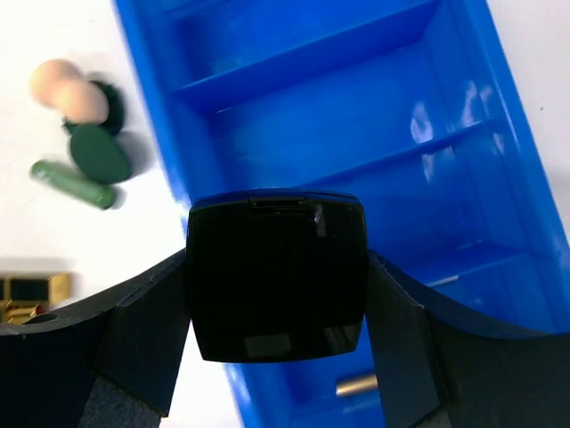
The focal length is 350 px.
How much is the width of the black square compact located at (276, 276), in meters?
0.066
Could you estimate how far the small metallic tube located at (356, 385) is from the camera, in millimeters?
270
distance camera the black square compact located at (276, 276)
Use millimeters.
127
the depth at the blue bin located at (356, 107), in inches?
10.7
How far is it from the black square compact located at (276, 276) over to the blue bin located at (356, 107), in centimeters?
18.6
